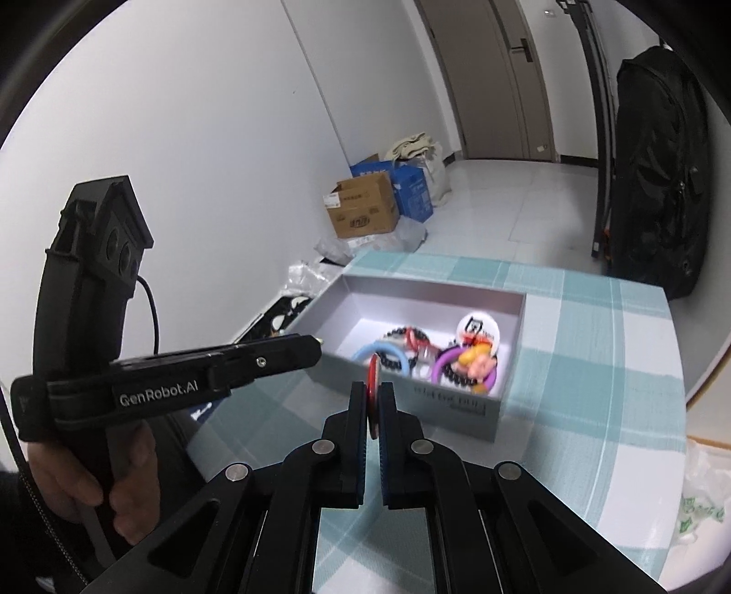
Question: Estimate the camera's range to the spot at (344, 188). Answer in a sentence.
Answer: It's roughly 1154mm from the lens.

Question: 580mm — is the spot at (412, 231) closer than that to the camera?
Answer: no

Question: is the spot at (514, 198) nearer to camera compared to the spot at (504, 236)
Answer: no

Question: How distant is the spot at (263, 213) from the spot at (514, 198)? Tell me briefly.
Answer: Best guess: 1298mm.

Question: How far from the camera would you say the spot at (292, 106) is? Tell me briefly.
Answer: Close to 910mm.

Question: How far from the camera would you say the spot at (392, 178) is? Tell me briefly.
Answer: Close to 1167mm.

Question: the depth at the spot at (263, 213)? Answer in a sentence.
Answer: I'd say 976mm.

